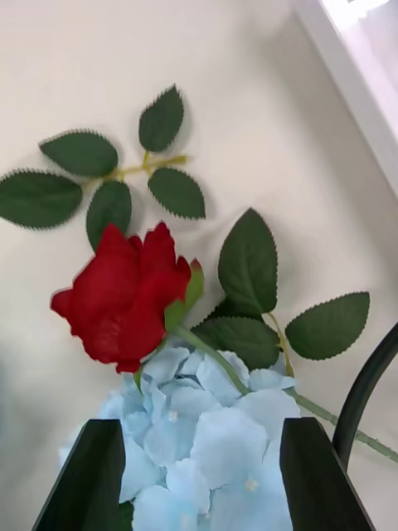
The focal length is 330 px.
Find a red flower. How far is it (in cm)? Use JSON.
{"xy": [124, 304], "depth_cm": 16.6}
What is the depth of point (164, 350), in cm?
19.8
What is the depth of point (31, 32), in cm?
22.0
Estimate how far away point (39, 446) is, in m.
0.257
